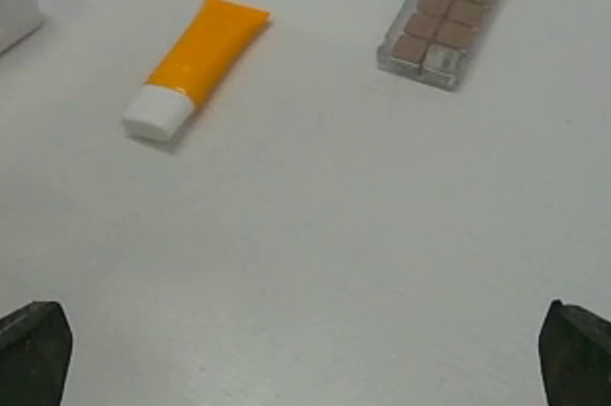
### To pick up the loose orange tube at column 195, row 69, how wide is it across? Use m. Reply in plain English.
0.036 m

